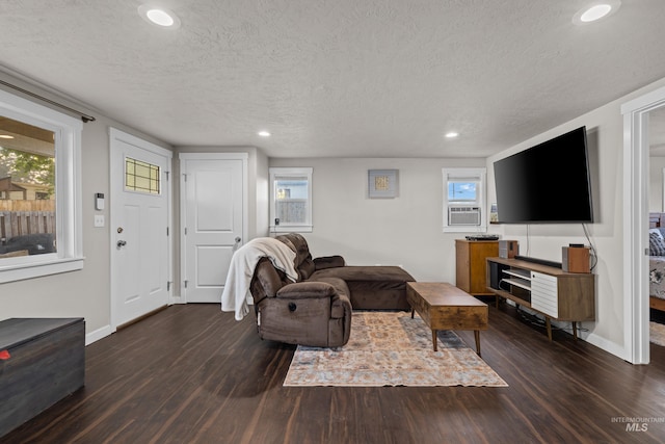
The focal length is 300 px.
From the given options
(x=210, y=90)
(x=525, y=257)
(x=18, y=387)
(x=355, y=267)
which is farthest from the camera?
(x=355, y=267)

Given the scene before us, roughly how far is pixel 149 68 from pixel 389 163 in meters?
3.83

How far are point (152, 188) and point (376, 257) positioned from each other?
11.6 ft

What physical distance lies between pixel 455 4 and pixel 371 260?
4090mm

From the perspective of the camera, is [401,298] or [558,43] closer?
[558,43]

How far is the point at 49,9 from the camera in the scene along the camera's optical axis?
1552mm

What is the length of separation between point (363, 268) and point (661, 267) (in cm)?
355

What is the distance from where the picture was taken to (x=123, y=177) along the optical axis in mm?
3459

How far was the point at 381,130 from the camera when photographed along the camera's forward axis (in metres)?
3.63

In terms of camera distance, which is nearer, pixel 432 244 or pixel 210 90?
pixel 210 90

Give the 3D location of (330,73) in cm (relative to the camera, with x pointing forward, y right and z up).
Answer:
(222, -1, 109)

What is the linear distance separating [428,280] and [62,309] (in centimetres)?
476

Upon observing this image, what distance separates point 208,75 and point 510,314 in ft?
14.0

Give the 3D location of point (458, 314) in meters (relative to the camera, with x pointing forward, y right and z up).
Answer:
(2.65, 1.11, -0.81)

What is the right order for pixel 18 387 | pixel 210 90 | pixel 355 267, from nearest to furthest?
pixel 18 387
pixel 210 90
pixel 355 267

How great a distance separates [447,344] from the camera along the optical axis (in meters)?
2.89

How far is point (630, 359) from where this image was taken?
254 cm

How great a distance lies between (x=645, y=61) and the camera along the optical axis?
81.4 inches

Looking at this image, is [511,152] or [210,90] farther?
[511,152]

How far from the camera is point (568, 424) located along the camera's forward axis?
5.81 ft

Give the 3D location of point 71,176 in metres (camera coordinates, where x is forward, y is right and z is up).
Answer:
(2.80, -2.42, 0.42)

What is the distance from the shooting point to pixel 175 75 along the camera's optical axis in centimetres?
224

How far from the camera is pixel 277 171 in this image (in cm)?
519
